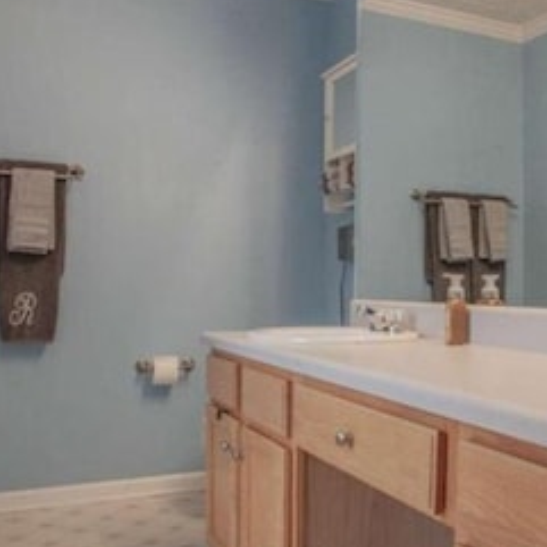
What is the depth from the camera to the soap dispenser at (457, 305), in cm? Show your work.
Edges: (457, 274), (457, 345)
Physical size parallel to the image plane: about 18.2 cm
Size in pixels = 345 - 274 = 71 px
Focal length: about 690 px
Distance = focal length * physical size / size in pixels = 690 * 18.2 / 71 = 176.9 cm
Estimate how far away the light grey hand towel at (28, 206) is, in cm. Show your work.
Edges: (34, 168), (31, 254)
Physical size parallel to the image plane: about 33.3 cm
Size in pixels = sqrt((34 - 31)^2 + (254 - 168)^2) = 86 px
Distance = focal length * physical size / size in pixels = 690 * 33.3 / 86 = 267.2 cm
